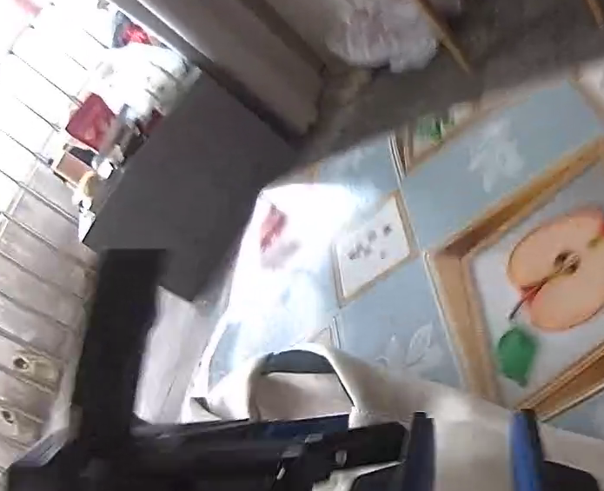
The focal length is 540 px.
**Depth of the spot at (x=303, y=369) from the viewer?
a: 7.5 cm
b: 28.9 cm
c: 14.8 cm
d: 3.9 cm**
b

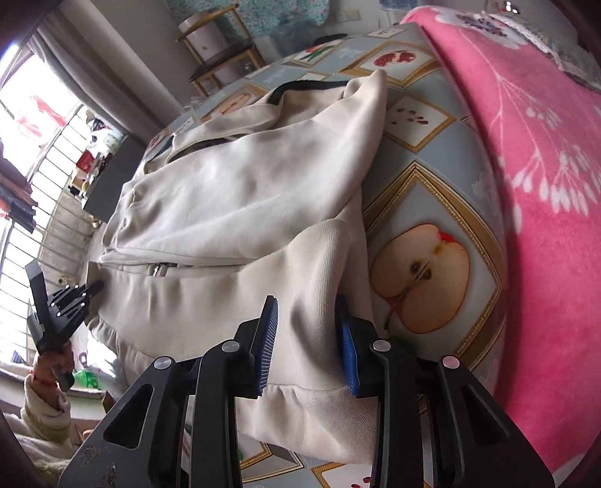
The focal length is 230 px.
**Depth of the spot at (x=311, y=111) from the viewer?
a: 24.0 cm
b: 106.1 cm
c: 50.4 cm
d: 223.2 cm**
a

